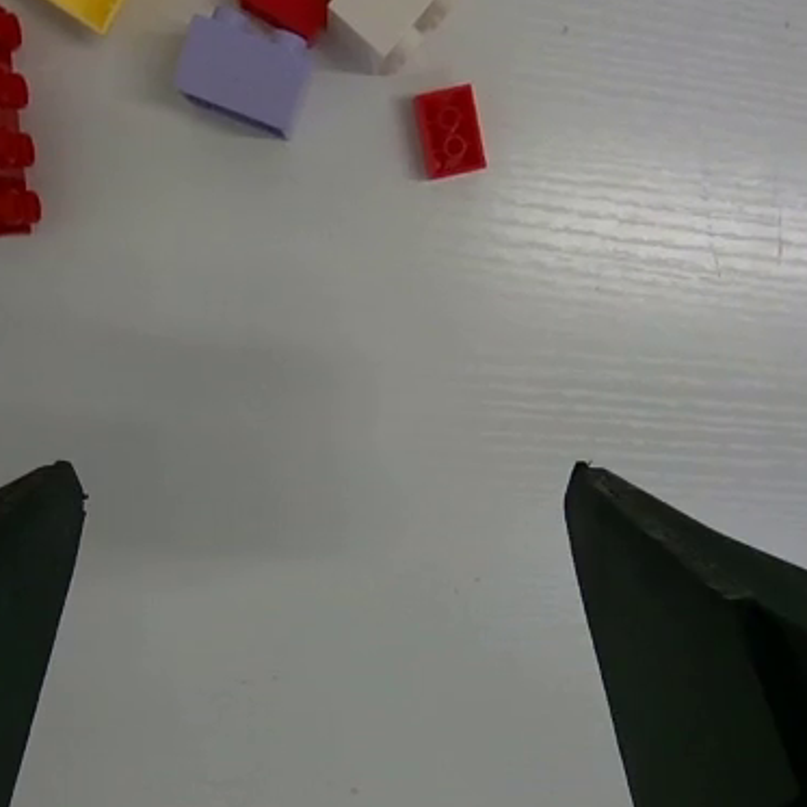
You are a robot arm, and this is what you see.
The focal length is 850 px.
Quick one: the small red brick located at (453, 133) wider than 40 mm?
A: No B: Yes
A: No
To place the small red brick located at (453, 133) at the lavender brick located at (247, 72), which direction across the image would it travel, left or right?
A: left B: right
A: left
